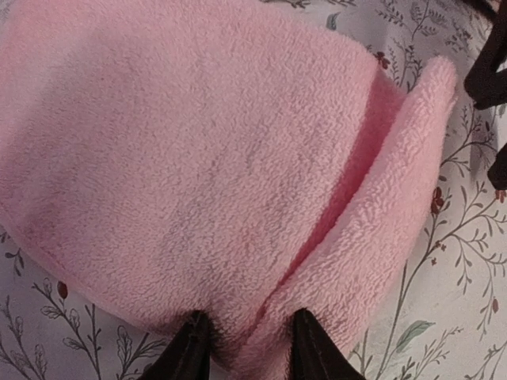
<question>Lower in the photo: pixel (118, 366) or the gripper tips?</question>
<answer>In the photo, pixel (118, 366) appears lower than the gripper tips.</answer>
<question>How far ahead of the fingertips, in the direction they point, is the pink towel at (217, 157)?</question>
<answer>The pink towel lies ahead of the gripper tips, along the gripper axis, by 35 mm.</answer>
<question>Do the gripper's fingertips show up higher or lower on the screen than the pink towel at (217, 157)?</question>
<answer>In the picture, the gripper's fingertips appear lower than the pink towel at (217, 157).</answer>
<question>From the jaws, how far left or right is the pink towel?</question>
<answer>The side-to-side move that centers the gripper on the pink towel is 13 mm left.</answer>
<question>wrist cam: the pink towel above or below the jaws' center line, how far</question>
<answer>In the gripper's frame, the pink towel sits relative to its pointing line, up or down, at 53 mm up.</answer>
